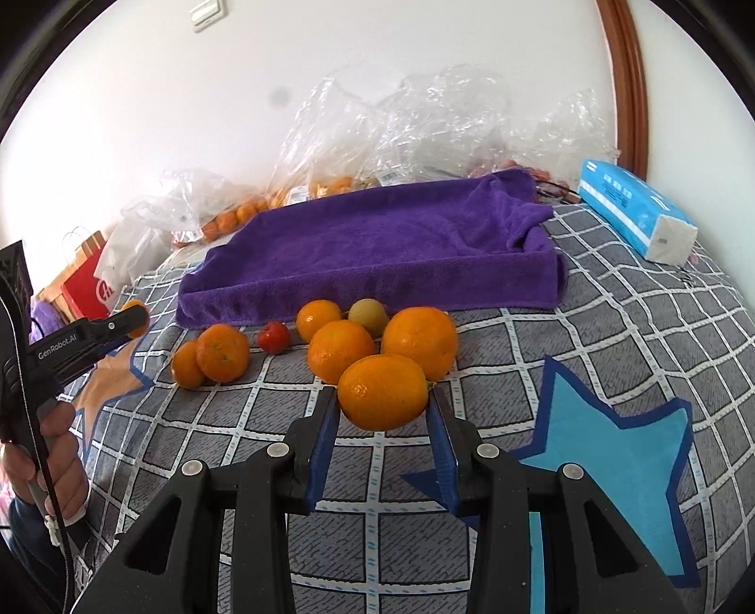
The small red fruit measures 0.022 m across.
